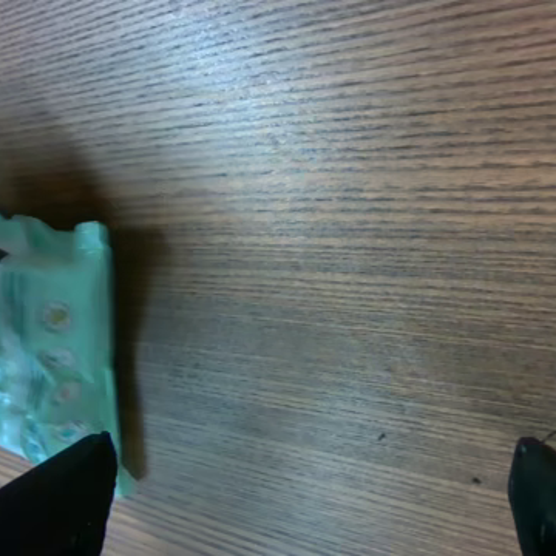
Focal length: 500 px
Where is the green packet near <30, 271> left-right relative to the gripper fingers, and how far in mm? Roughly is fine.
Left by 95 millimetres

would 200 millimetres of forward travel leave the gripper short of the green packet near <30, 271>
No

